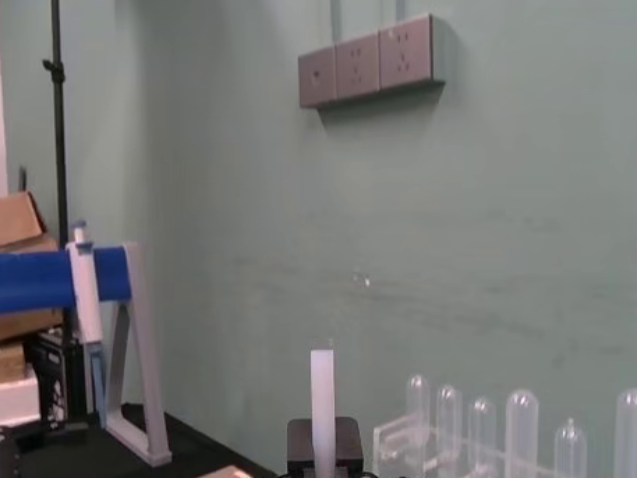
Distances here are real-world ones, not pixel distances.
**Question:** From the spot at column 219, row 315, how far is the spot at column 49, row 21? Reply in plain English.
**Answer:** It comes to 1.35m.

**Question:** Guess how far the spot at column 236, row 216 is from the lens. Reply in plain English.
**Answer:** I'd estimate 1.13m.

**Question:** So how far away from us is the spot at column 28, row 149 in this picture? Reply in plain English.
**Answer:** The camera is 2.11m from the spot at column 28, row 149.

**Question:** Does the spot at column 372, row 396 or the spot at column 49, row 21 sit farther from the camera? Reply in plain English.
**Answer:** The more distant is the spot at column 49, row 21.

